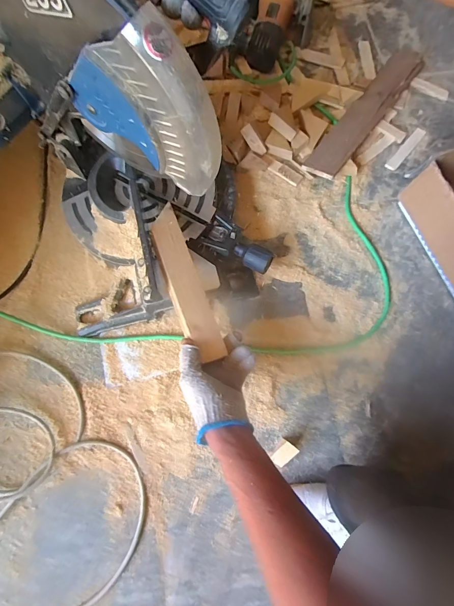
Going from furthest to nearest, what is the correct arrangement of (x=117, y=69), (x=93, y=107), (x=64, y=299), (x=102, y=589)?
(x=64, y=299)
(x=102, y=589)
(x=93, y=107)
(x=117, y=69)

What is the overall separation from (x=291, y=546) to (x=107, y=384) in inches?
14.44

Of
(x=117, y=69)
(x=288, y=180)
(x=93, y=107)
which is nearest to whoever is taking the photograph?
(x=117, y=69)

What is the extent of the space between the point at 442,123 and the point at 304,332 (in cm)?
54.4

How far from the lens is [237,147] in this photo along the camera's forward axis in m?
0.65

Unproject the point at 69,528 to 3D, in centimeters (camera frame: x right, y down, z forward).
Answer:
(-23.6, 33.8, 49.5)

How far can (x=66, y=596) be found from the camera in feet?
1.55

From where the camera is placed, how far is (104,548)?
19.21 inches

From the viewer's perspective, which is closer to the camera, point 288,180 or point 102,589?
point 102,589

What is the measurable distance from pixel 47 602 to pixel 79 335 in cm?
38.1

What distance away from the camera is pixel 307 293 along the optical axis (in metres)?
0.60

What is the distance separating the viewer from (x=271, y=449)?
52.3 cm

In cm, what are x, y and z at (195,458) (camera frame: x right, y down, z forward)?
(-5.0, 24.7, 52.4)

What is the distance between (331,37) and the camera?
749mm

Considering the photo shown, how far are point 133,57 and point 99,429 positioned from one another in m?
0.49

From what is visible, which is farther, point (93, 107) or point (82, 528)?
point (82, 528)

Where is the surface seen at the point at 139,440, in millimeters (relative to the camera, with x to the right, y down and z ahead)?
(-140, 219, 526)

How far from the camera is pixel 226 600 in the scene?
47.8 centimetres

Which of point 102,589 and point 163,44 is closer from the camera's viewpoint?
point 163,44

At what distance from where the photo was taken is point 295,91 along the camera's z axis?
713 mm

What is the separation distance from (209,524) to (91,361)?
1.040 ft

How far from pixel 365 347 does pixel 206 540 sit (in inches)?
15.51

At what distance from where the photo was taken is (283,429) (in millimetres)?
533
